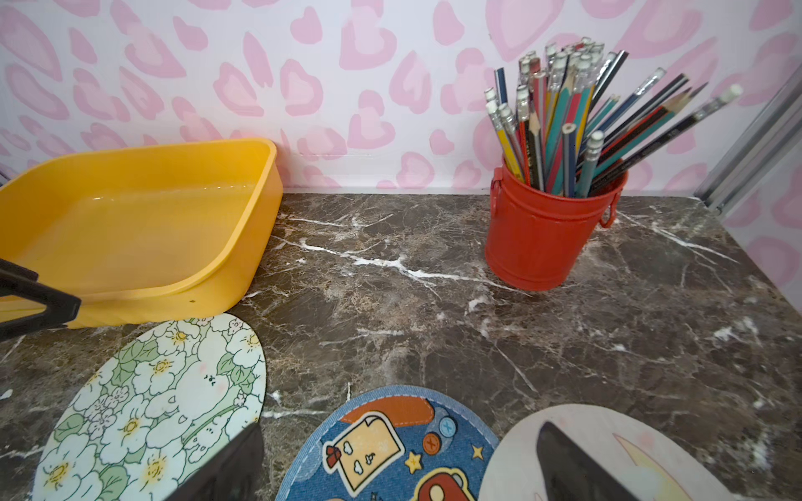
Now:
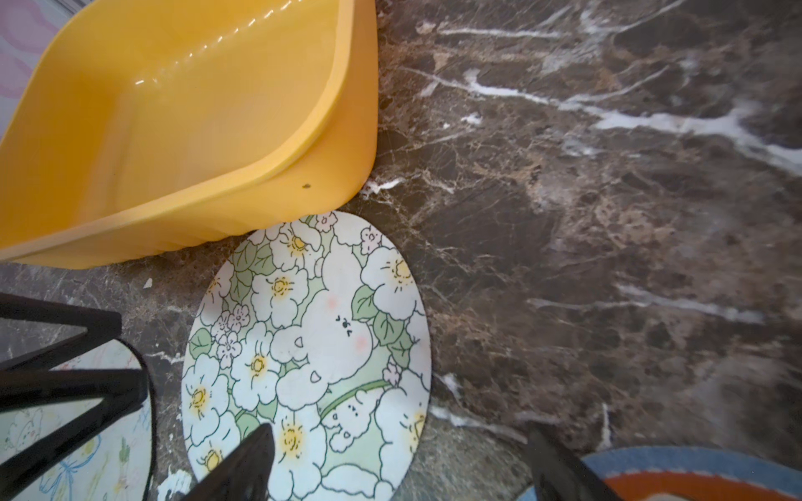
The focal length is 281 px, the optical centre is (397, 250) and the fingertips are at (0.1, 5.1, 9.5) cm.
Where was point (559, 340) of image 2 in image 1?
[332, 358]
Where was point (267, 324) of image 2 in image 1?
[145, 394]
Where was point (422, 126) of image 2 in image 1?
[274, 263]
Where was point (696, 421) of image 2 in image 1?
[381, 378]
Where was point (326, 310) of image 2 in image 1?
[198, 373]
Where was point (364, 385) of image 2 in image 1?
[220, 412]
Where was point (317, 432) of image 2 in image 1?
[179, 455]
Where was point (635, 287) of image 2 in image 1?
[363, 328]
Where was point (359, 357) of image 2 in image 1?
[218, 396]
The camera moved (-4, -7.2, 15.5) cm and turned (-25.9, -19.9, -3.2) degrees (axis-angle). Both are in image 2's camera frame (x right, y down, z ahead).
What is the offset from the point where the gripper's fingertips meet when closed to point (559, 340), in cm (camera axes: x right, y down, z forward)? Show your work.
Same point in image 1: (332, 358)
Lens distortion: small
With the camera's turn undone = (332, 358) rotated by (25.9, 19.9, 3.2) degrees = (431, 223)
Disparity in x = 431 - 559 = -128 px
Pixels from centre = 431 - 397 = 34 px
Depth = (focal length × move right - pixels from centre × move ahead) / disparity = (281 × (-4) - 34 × 15.5) / (-128) = (-1124 - 527) / (-128) = -1651 / (-128) = 12.9 cm
Right of the camera ≈ 7.4 cm
Down from the camera ≈ 3.8 cm
Offset = (right, down, depth) - fingertips = (7.4, 3.8, 12.9) - (0.1, 5.1, 9.5) = (7.3, -1.3, 3.4) cm
Between the fingers? no
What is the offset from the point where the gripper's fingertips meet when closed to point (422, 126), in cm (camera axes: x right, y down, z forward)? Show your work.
Same point in image 1: (274, 263)
Lens distortion: small
With the camera's turn undone = (274, 263) rotated by (25.9, 19.9, 3.2) degrees = (378, 128)
Disparity in x = 378 - 422 = -44 px
Pixels from centre = 378 - 397 = -19 px
Depth = (focal length × move right - pixels from centre × move ahead) / disparity = (281 × (-4) - (-19) × 15.5) / (-44) = (-1124 - (-294.5)) / (-44) = -829.5 / (-44) = 18.9 cm
Right of the camera ≈ 1.7 cm
Down from the camera ≈ -7.8 cm
Offset = (right, down, depth) - fingertips = (1.7, -7.8, 18.9) - (0.1, 5.1, 9.5) = (1.6, -12.9, 9.4) cm
Between the fingers? no
